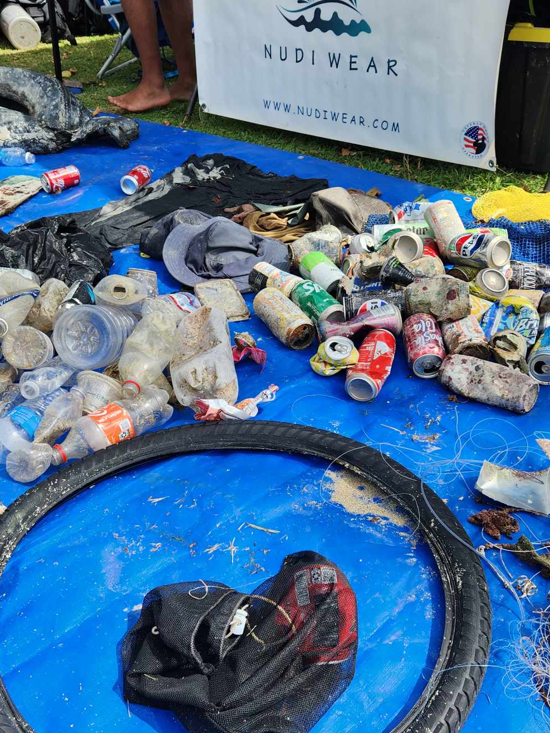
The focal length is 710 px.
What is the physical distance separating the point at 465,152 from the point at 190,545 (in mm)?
3278

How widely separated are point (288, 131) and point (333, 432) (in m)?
3.58

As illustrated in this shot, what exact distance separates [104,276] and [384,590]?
2.20 m

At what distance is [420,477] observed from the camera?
2.43 m

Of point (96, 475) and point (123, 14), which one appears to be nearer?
point (96, 475)

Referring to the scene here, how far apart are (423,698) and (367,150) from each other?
4.29 meters

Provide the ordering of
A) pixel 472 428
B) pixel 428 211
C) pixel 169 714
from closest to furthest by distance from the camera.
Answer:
pixel 169 714 < pixel 472 428 < pixel 428 211

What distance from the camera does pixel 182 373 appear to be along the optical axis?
8.99ft

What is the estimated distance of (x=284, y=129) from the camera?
17.6ft

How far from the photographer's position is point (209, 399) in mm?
2716

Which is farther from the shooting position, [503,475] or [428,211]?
[428,211]

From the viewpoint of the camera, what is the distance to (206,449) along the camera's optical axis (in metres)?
2.56

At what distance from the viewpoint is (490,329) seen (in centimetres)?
295

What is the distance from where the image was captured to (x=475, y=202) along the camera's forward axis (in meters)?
4.23

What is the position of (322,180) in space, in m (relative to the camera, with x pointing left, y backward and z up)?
(-0.29, -4.44, 1.14)

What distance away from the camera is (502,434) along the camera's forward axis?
8.56 feet

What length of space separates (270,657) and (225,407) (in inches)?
42.8

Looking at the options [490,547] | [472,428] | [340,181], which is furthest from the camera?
[340,181]

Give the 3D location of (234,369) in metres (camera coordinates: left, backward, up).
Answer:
(0.16, -2.88, -0.02)

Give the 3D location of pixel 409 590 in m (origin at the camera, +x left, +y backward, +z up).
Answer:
(-0.39, -2.05, -0.65)

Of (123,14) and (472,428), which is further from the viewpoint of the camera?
(123,14)

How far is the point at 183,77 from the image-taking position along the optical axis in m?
6.48

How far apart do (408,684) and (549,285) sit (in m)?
2.06
